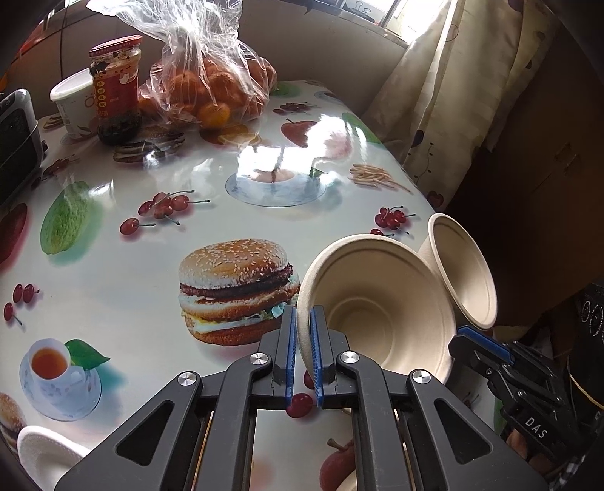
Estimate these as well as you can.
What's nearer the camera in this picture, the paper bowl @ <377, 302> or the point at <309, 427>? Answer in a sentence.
Between the paper bowl @ <377, 302> and the point at <309, 427>, the one that comes first in depth is the point at <309, 427>.
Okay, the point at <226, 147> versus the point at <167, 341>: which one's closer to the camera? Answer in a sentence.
Of the point at <226, 147> and the point at <167, 341>, nearest the camera position is the point at <167, 341>.
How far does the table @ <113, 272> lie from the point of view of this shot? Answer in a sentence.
Seen from the camera, the table @ <113, 272> lies at a depth of 13.9 cm.
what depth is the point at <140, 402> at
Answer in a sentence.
Looking through the camera, the point at <140, 402> is about 10.4 cm away.
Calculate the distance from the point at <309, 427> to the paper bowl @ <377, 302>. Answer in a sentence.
A straight line from the point at <309, 427> to the paper bowl @ <377, 302> would be 11.5 cm long.
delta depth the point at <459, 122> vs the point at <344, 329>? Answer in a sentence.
The depth gap between the point at <344, 329> and the farther point at <459, 122> is 15.9 cm.
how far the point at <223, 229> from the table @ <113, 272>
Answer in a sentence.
A straight line from the point at <223, 229> to the table @ <113, 272> would be 10.3 cm long.
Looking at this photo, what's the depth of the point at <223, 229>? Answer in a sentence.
Relative to the camera, the point at <223, 229> sits at a depth of 19.1 cm.
